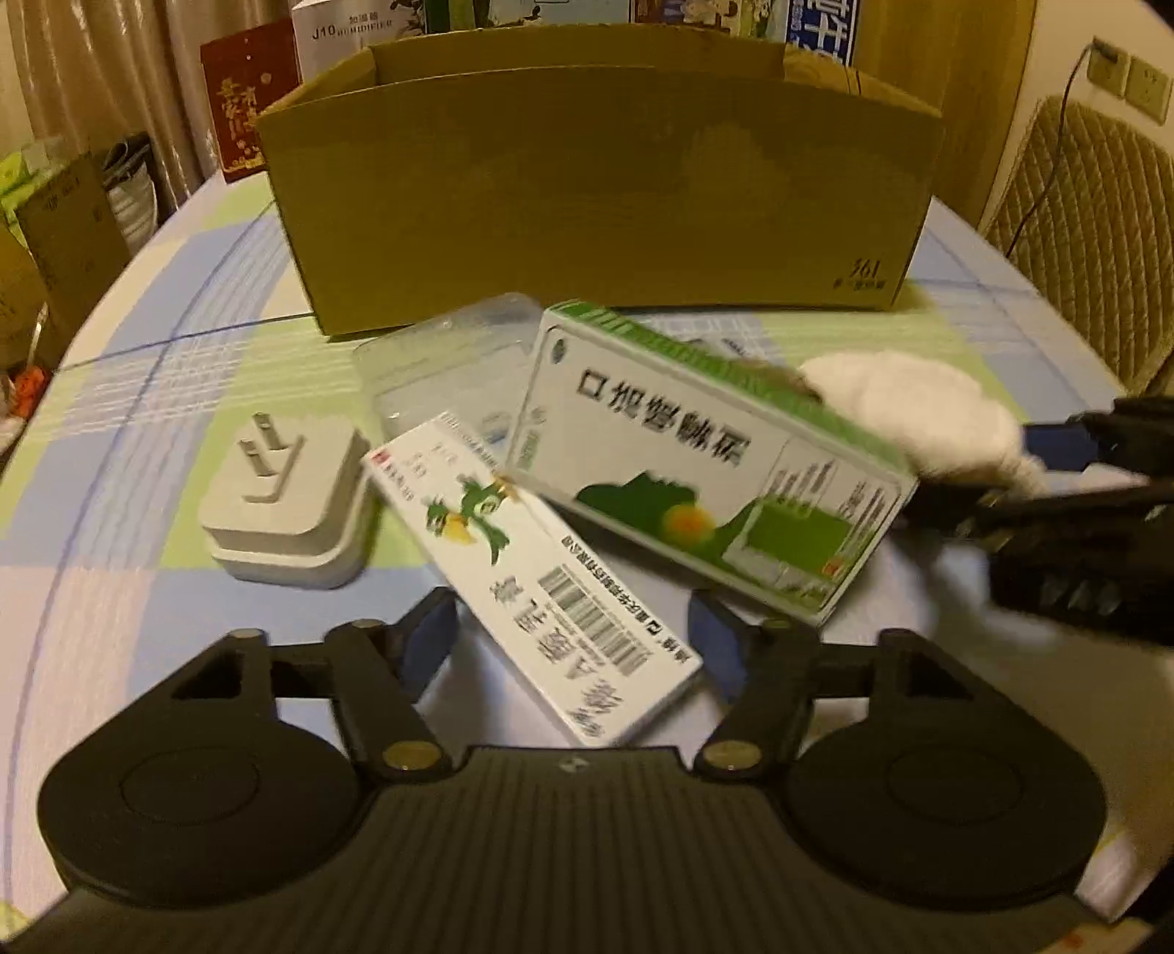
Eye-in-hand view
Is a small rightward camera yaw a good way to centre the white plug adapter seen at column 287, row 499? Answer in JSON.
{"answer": "no"}

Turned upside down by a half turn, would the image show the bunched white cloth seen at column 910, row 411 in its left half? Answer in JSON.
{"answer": "yes"}

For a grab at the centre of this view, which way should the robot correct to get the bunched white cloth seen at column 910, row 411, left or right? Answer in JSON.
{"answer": "right"}

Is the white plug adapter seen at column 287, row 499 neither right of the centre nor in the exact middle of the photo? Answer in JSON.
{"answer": "yes"}

